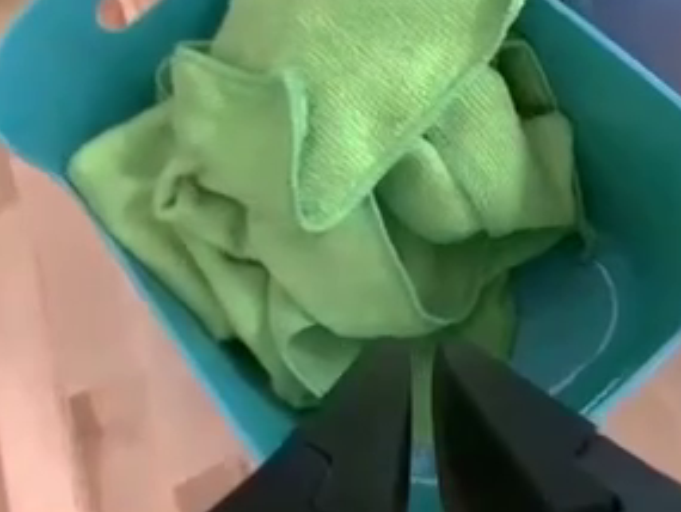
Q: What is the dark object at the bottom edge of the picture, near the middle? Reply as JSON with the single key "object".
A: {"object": "gripper fingers"}
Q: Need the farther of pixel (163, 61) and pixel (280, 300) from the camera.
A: Pixel (163, 61).
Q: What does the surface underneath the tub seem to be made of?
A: Wood, or something wood-look
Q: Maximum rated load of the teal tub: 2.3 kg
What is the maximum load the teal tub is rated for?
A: 2.3 kg
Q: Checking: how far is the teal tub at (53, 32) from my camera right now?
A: 0.341m.
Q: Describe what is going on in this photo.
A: Seen from above, a teal tub holds a crumpled heap of green cloths. It sits on a light, wood-look surface, and the dark fingers of a gripper reach in from the bottom of the picture.
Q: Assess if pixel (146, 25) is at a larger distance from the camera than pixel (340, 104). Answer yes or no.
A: Yes.
